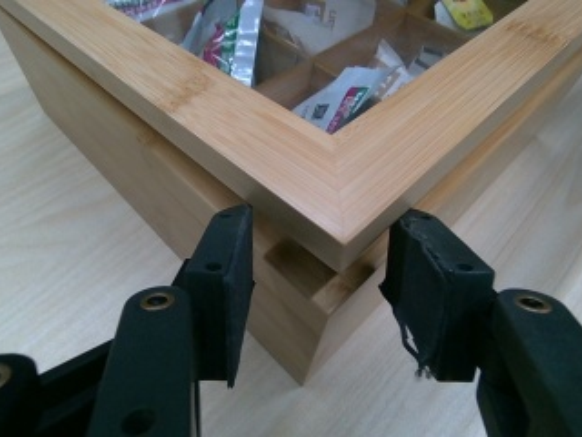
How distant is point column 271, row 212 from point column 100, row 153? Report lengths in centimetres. About 13.8 centimetres.
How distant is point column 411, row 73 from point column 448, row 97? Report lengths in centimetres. About 11.2 centimetres.
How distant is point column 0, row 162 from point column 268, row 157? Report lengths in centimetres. About 20.8 centimetres.
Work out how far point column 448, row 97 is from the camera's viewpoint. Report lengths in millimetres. The depth is 100 millimetres.
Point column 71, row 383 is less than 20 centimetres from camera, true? yes
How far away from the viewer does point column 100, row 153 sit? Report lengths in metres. 0.192 metres from the camera.
